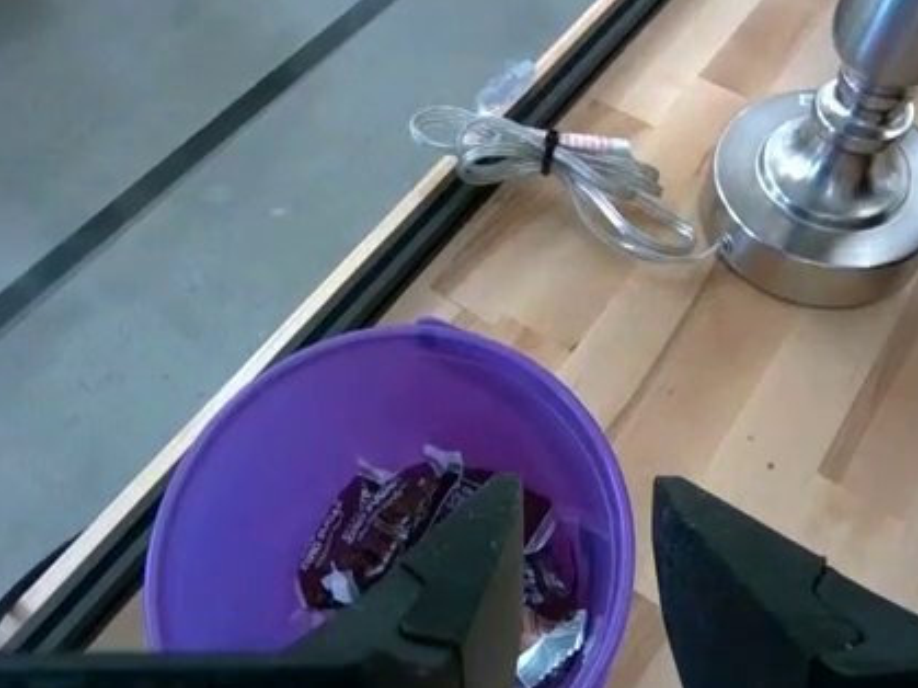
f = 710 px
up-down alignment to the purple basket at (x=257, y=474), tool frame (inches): down: 2.4
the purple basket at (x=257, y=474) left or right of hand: left
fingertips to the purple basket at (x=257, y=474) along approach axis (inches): 5.1
